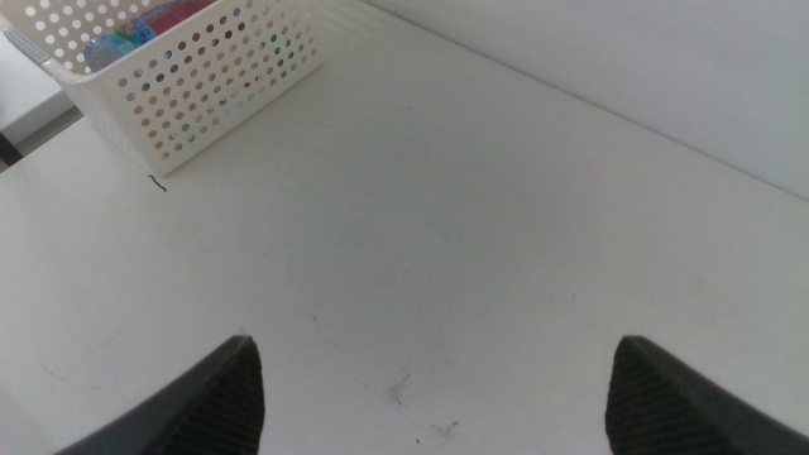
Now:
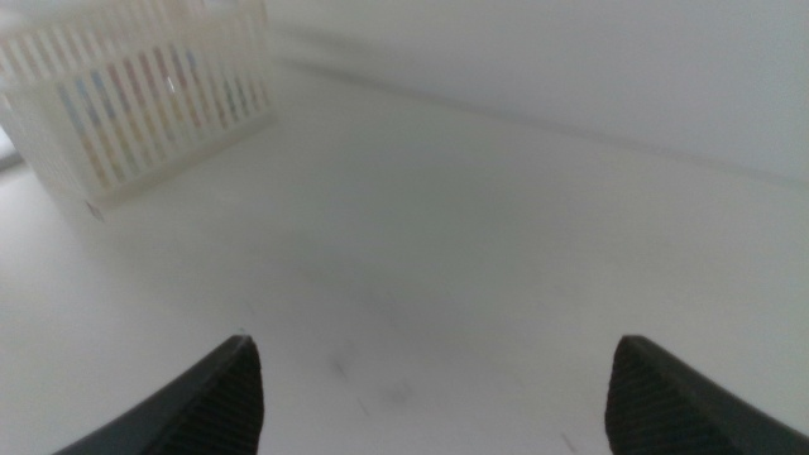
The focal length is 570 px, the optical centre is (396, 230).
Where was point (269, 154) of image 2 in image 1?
[317, 116]
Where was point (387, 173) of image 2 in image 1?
[434, 152]
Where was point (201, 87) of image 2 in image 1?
[250, 47]
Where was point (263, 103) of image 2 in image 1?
[309, 49]
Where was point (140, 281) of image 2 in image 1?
[208, 269]
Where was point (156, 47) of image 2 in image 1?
[205, 18]
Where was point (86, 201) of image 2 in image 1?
[147, 167]
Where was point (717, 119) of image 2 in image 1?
[774, 137]
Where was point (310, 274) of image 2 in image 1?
[360, 275]
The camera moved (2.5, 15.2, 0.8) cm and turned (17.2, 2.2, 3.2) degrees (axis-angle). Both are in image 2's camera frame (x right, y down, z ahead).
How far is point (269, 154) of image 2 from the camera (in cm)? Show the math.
Same point in image 1: (317, 116)
Lens distortion: small
With the camera's turn undone = (317, 116) rotated by (-17.2, -2.2, -3.2) degrees = (294, 294)
Disparity in y = 294 - 154 = 140 px
Pixels from centre = 294 - 230 = 64 px
Depth = (focal length × move down - pixels from centre × move ahead) / disparity = (570 × 15.2 - 64 × 0.8) / 140 = (8664 - 51.2) / 140 = 8612.8 / 140 = 61.5 cm
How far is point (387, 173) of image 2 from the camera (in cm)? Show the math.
Same point in image 1: (434, 152)
Lens distortion: small
With the camera's turn undone = (434, 152) rotated by (-17.2, -2.2, -3.2) degrees = (412, 323)
Disparity in y = 323 - 173 = 150 px
Pixels from centre = 323 - 230 = 93 px
Depth = (focal length × move down - pixels from centre × move ahead) / disparity = (570 × 15.2 - 93 × 0.8) / 150 = (8664 - 74.4) / 150 = 8589.6 / 150 = 57.3 cm
